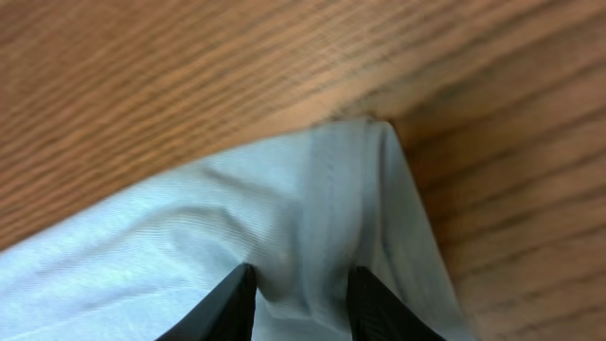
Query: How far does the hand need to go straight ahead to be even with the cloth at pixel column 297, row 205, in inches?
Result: 0.6 in
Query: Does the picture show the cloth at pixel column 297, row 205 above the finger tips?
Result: yes
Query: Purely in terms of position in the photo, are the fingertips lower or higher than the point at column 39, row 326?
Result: higher
